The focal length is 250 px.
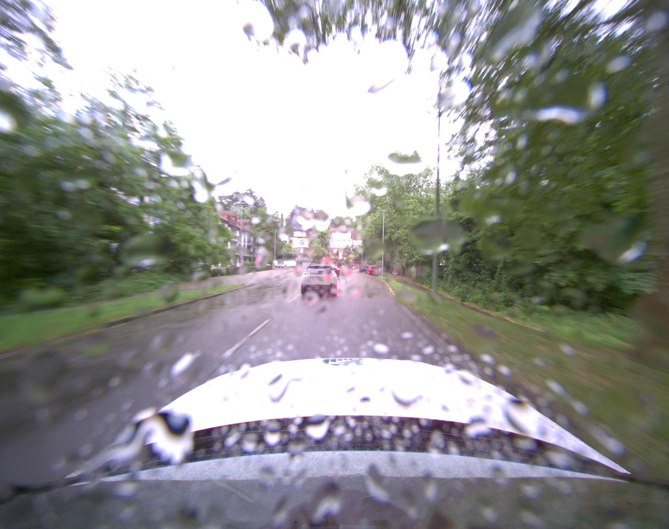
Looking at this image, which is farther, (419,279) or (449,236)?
(419,279)

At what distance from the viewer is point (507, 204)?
27.3ft

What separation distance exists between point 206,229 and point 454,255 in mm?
20762

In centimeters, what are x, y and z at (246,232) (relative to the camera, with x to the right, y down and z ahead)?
(-2161, -702, 5842)

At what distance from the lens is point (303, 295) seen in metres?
11.7

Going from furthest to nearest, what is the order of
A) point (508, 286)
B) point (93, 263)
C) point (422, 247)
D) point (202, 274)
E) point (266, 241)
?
1. point (266, 241)
2. point (422, 247)
3. point (202, 274)
4. point (508, 286)
5. point (93, 263)

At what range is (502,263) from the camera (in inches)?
676

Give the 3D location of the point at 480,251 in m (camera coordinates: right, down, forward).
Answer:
(11.54, -0.91, 20.43)

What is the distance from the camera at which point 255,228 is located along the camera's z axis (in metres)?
70.9

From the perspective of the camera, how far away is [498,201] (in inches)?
299

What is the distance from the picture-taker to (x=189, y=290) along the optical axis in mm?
12206

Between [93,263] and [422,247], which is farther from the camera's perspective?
[422,247]

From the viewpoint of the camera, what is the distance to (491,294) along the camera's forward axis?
16.5m

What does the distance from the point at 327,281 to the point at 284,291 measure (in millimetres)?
3335

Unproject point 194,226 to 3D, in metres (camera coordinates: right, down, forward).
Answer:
(-10.17, -2.50, 17.57)

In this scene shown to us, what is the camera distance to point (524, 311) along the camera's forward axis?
13.7 meters

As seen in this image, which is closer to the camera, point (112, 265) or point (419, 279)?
point (112, 265)

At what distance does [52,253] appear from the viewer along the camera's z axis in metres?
10.1

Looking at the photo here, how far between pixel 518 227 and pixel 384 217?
1105 inches

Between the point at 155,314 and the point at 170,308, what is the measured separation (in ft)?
2.69

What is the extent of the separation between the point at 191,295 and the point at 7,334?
546 cm

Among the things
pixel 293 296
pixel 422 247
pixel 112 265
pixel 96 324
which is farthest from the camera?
pixel 422 247

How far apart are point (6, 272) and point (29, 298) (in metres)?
1.18
